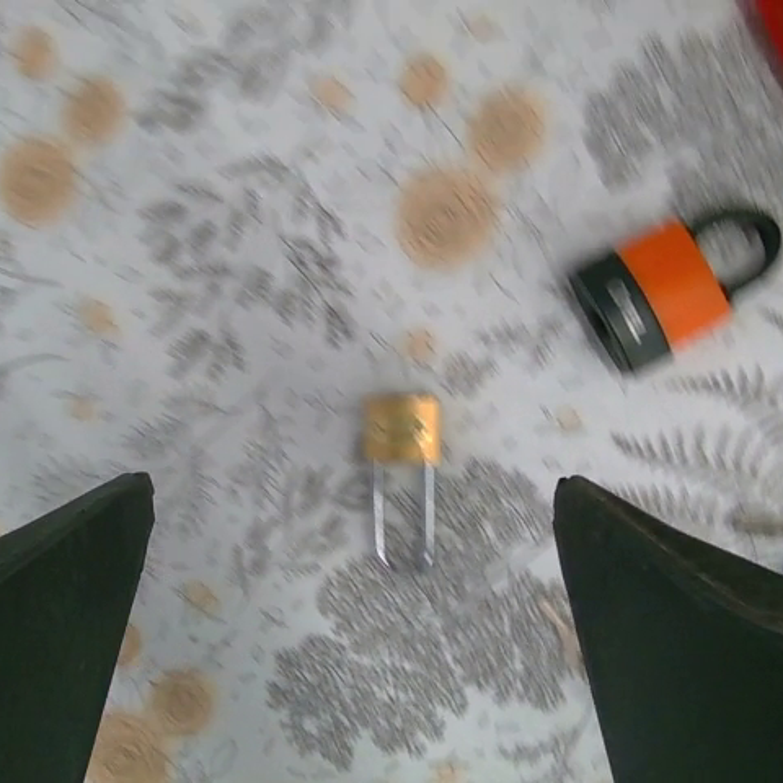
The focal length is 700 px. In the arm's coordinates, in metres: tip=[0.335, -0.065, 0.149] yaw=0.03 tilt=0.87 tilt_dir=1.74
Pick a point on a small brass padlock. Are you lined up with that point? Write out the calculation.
Small brass padlock: at (402, 429)
Spot straight below the gripper: (412, 442)
Offset right in the picture: about -0.004 m
Offset up in the picture: about 0.004 m
Picture right, in the arm's axes = (cos(yaw), sin(yaw)) = (cos(0.03), sin(0.03)) = (1.000, 0.030)
Picture up, in the arm's axes = (-sin(yaw), cos(yaw)) = (-0.030, 1.000)
Move = offset right * picture right + offset up * picture up = -0.004 * (1.000, 0.030) + 0.004 * (-0.030, 1.000) = (-0.004, 0.004) m
Goal = tip + move = (0.335, -0.065) + (-0.004, 0.004) = (0.331, -0.061) m
Length of the move = sqrt((-0.004)^2 + 0.004^2) = 0.006 m
Lined up (within 0.02 m)? 0.006 < 0.02, so yes
